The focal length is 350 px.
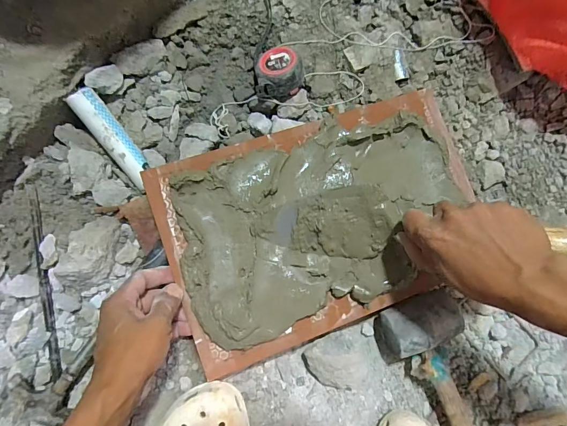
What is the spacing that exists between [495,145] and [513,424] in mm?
374

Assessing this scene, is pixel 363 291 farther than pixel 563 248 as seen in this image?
Yes

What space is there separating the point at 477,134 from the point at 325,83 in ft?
0.746

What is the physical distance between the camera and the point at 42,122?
15.65 inches

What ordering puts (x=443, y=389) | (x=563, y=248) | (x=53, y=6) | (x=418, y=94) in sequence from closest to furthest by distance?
(x=563, y=248) < (x=53, y=6) < (x=443, y=389) < (x=418, y=94)

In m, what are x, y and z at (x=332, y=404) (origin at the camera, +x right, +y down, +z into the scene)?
(0.062, 0.242, 0.449)

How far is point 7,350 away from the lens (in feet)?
1.276

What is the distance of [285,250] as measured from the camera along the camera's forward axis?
0.417m

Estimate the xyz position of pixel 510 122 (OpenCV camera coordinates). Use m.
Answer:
(0.320, -0.128, 0.500)

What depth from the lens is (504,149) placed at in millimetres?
502

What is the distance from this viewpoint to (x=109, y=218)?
17.13 inches

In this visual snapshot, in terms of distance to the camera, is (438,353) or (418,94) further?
(418,94)

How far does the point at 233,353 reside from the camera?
401 millimetres

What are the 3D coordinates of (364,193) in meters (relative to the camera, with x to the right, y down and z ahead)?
(0.090, -0.021, 0.392)

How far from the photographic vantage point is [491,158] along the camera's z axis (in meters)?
0.500

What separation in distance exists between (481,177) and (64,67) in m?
0.545

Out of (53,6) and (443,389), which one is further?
(443,389)

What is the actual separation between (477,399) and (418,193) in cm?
29.0

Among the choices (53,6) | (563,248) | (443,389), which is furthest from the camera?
(443,389)

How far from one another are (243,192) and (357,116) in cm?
18.6

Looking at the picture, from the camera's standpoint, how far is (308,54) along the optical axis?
1.597 ft

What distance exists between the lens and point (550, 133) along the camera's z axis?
49.3 cm

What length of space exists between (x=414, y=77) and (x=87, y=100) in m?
0.424
